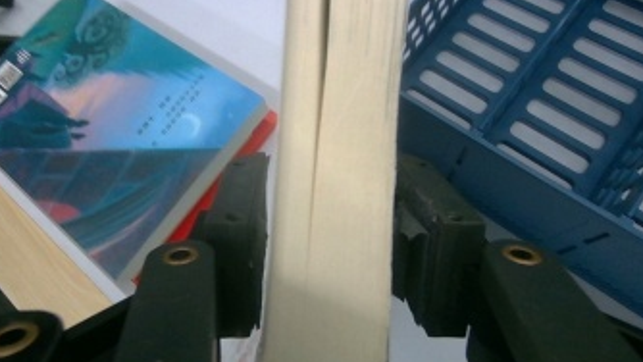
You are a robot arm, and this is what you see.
Q1. how wide would u say the teal book is
(A) 100 millimetres (B) 167 millimetres
A1. (B) 167 millimetres

